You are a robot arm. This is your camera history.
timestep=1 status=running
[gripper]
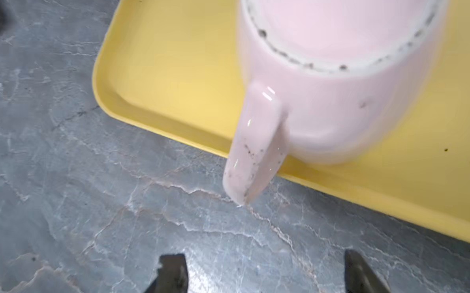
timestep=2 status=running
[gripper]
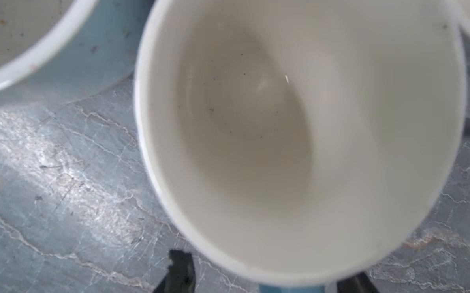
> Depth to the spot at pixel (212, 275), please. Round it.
roughly 18 cm
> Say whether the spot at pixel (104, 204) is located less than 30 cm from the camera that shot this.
yes
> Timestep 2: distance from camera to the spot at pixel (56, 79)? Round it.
roughly 7 cm
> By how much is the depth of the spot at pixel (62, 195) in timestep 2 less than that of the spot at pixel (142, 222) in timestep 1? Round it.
4 cm
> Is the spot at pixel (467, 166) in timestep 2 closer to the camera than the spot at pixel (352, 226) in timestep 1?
no
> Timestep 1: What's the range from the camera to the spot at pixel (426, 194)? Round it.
roughly 14 cm
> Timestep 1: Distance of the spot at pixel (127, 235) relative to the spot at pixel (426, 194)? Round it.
roughly 19 cm
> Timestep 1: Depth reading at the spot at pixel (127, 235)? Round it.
roughly 20 cm
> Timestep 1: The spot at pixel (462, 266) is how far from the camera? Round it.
roughly 14 cm
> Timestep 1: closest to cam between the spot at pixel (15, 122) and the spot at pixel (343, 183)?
the spot at pixel (343, 183)
